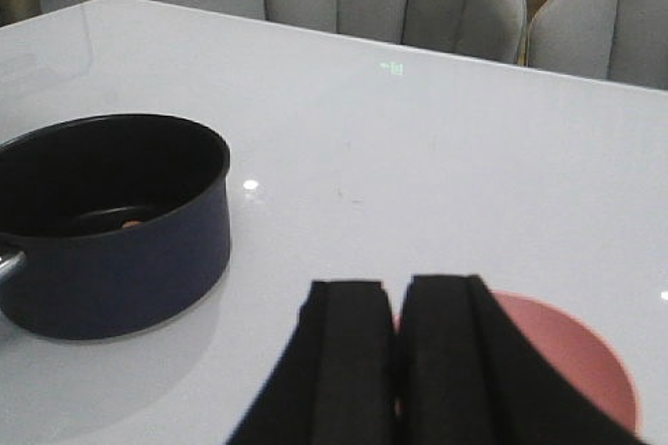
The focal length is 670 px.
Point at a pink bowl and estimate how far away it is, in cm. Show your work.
Location: (589, 359)
Edge pixels: (513, 292), (640, 411)
Apparent span = sqrt((640 - 513)**2 + (411 - 292)**2) = 174 px
Actual span ~ 9.1 cm
Distance from the camera = focal length * actual span / apparent span = 670 * 9.1 / 174 = 35.0 cm
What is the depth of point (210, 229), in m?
0.448
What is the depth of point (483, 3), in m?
1.120
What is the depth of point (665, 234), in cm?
55.1
